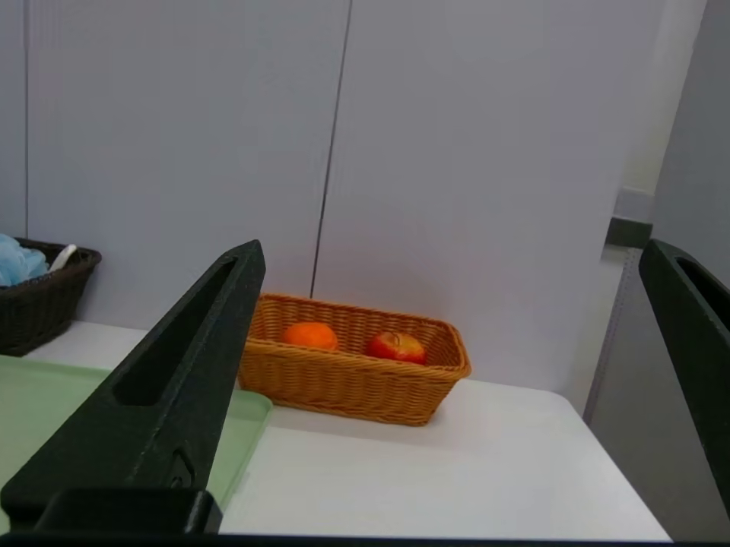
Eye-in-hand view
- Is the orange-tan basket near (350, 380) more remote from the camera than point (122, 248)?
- No.
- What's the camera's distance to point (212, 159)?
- 682 millimeters.
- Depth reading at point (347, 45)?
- 639 millimeters.
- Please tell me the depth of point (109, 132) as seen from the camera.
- 683 millimeters.
